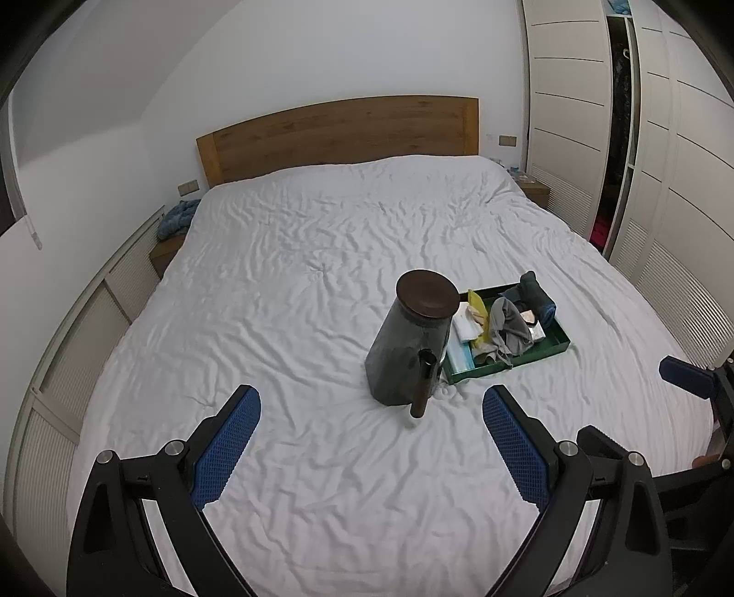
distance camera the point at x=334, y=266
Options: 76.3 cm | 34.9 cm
76.3 cm
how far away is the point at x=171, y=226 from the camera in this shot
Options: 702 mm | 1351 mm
1351 mm
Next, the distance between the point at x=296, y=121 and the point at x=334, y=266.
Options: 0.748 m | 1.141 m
1.141 m
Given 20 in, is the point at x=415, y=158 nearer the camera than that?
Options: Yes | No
No
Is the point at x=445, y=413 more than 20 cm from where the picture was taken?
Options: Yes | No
Yes
